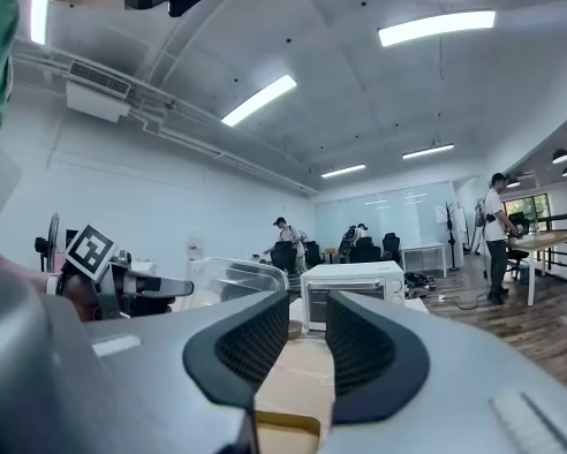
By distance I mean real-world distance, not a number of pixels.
The distance of the spot at pixel column 420, row 84 from the spot at pixel column 309, row 146 is about 3.01 m.
In camera coordinates, the spot at pixel column 349, row 126 has a depth of 3.38 m.
The spot at pixel column 203, row 59 has a depth from the camera of 1.68 m.
From the viewpoint of this photo, the spot at pixel column 248, row 203 is 3.91 m away.
